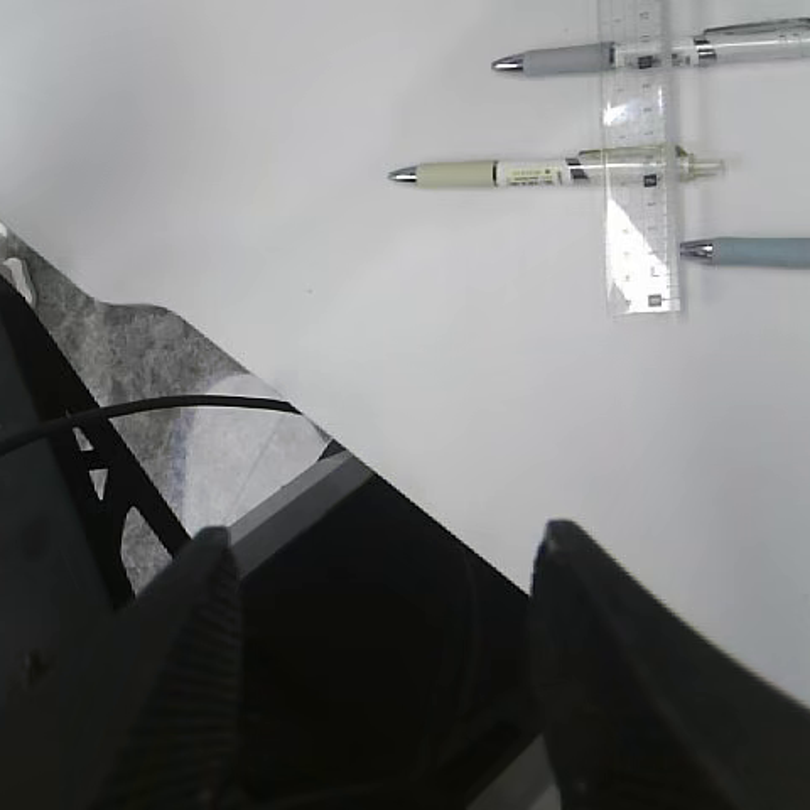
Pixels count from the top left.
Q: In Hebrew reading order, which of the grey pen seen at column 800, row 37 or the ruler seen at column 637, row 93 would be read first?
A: the grey pen
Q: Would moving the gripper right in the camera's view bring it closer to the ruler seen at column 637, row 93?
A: yes
